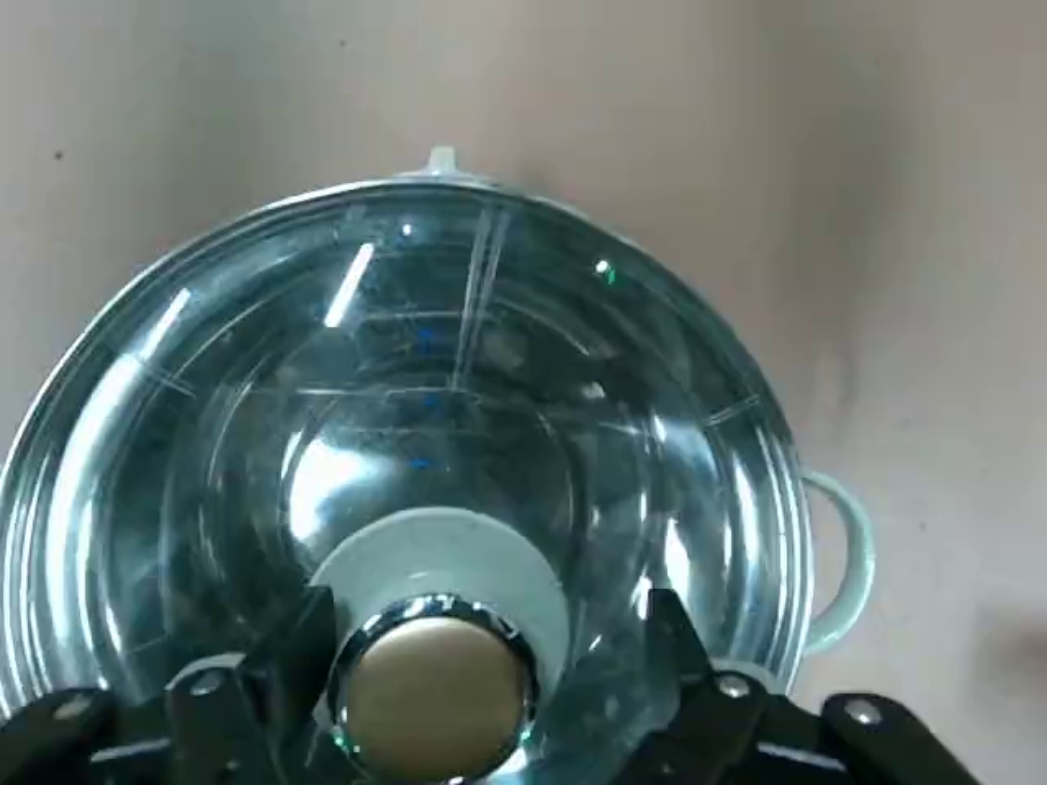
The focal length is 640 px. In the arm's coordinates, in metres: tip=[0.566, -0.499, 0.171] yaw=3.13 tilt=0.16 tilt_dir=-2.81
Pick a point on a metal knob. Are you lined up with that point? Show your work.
Metal knob: at (435, 687)
Where the gripper would land: (492, 607)
Gap right in the image ~ -0.014 m
Gap up in the image ~ -0.007 m
Image right, in the arm's axes = (cos(yaw), sin(yaw)) = (cos(3.13), sin(3.13)) = (-1.000, 0.012)
Image up, in the arm's axes = (-sin(yaw), cos(yaw)) = (-0.012, -1.000)
Move = gap right * image right + gap up * image up = -0.014 * (-1.000, 0.012) + (-0.007) * (-0.012, -1.000) = (0.014, 0.007) m
Goal = tip + move = (0.566, -0.499) + (0.014, 0.007) = (0.580, -0.492) m
Distance to move = sqrt(0.014**2 + 0.007**2) = 0.016 m
Lined up (within 0.02 m)? 0.016 < 0.02, so yes
